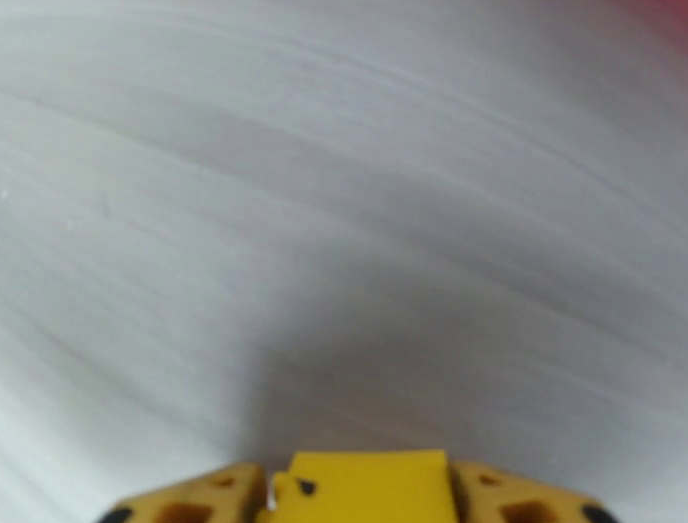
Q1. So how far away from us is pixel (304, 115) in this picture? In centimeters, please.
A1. 9 cm

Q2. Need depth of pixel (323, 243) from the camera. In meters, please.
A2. 0.09 m

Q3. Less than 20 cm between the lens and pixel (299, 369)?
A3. yes

